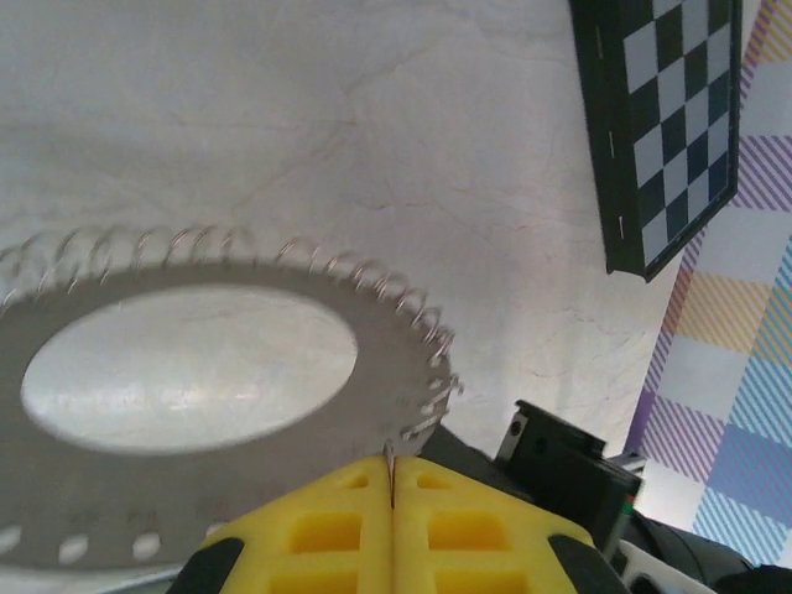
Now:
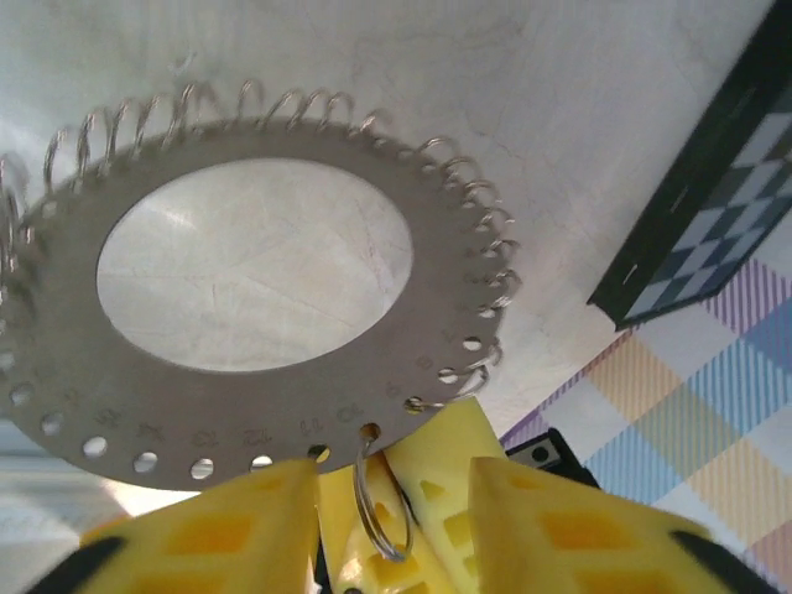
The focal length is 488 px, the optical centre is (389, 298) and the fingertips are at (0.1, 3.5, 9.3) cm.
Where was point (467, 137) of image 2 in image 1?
[372, 217]
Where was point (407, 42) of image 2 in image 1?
[269, 187]
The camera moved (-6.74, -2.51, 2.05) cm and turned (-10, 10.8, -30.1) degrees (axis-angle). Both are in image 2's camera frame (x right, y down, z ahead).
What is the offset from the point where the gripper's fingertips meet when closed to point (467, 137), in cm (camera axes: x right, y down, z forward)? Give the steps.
Same point in image 1: (372, 217)
Lens distortion: small
Without the rotation = (372, 217) rotated by (10, -10.8, 30.1) degrees = (349, 106)
Shift in x = 349 - 467 = -118 px
Pixels from centre = 349 - 389 = -40 px
Depth = (focal length * move right - pixels from centre * move ahead) / shift = (488 * (-6.74) - (-40) * 2.05) / (-118) = (-3289.12 - (-82)) / (-118) = -3207.12 / (-118) = 27.2 cm
Right of the camera = (x - centre x) * depth / focal length = (467 - 389) * 27.2 / 488 = 4.3 cm
Down from the camera = (y - centre y) * depth / focal length = (137 - 298) * 27.2 / 488 = -9.0 cm
From the fingertips = (right, down, depth) - fingertips = (4.3, -9.0, 27.2) - (0.1, 3.5, 9.3) = (4.2, -12.5, 17.9) cm
Between the fingers? no
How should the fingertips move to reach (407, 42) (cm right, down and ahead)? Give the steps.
Same point in image 1: (269, 187)
Lens distortion: small
Without the rotation = (269, 187) rotated by (10, -10.8, 30.1) degrees = (265, 9)
Shift in x = 265 - 407 = -142 px
Pixels from centre = 265 - 389 = -124 px
Depth = (focal length * move right - pixels from centre * move ahead) / shift = (488 * (-6.74) - (-124) * 2.05) / (-142) = (-3289.12 - (-254.2)) / (-142) = -3034.92 / (-142) = 21.4 cm
Right of the camera = (x - centre x) * depth / focal length = (407 - 389) * 21.4 / 488 = 0.8 cm
Down from the camera = (y - centre y) * depth / focal length = (42 - 298) * 21.4 / 488 = -11.2 cm
From the fingertips = (right, down, depth) - fingertips = (0.8, -11.2, 21.4) - (0.1, 3.5, 9.3) = (0.7, -14.7, 12.1) cm
Between the fingers? no
